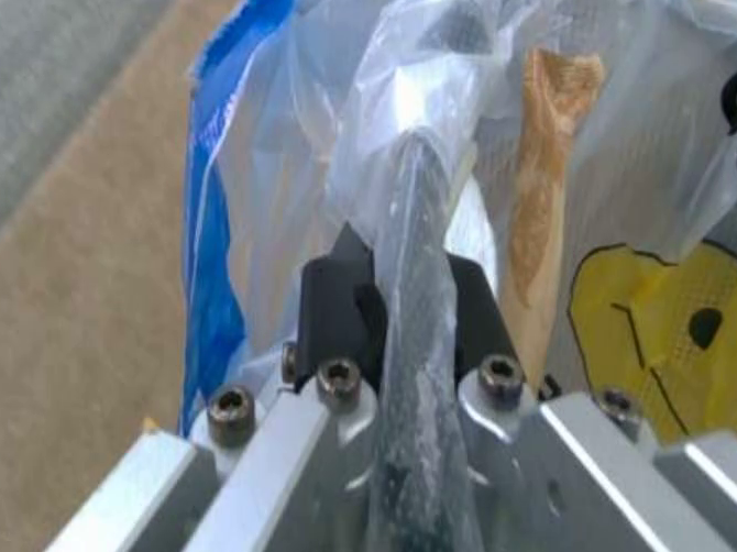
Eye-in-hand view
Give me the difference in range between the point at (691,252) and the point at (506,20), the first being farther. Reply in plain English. Close to 6 centimetres.
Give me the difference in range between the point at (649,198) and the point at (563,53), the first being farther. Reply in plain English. Close to 3 centimetres.
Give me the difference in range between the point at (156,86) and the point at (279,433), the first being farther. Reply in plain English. Close to 52 centimetres.
